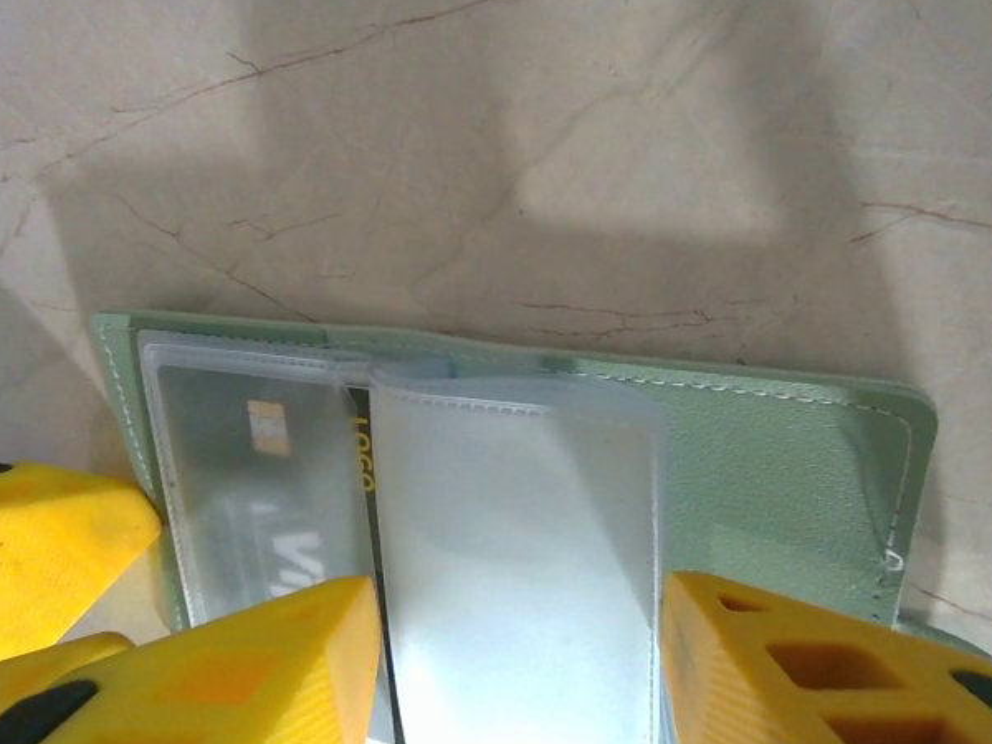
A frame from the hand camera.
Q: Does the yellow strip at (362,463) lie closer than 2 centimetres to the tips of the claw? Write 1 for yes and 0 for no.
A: 0
